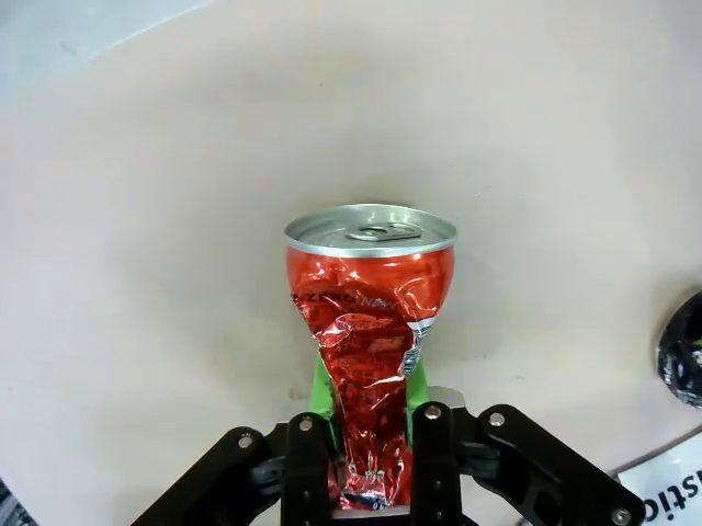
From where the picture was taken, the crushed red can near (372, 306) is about 109 mm away.
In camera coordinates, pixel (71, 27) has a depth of 120 mm.
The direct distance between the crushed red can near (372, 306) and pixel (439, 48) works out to 98 mm.
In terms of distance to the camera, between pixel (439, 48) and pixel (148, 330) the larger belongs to pixel (148, 330).
